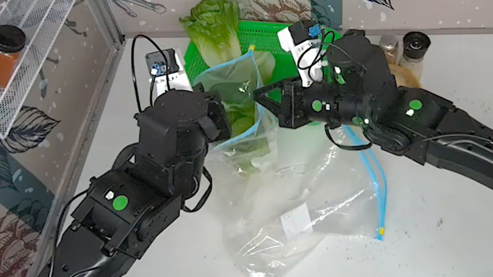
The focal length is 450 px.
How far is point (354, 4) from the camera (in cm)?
123.1
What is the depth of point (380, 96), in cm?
55.6
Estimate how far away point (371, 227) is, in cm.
88.1
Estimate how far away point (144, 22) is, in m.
1.251
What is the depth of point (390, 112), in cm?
56.4
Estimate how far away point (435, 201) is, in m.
0.927
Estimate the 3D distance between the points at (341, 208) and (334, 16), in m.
0.581
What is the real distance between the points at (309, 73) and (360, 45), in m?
0.096
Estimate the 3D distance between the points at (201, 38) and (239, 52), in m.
0.100
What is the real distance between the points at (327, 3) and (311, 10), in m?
0.050
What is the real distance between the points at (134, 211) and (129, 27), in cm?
91.4
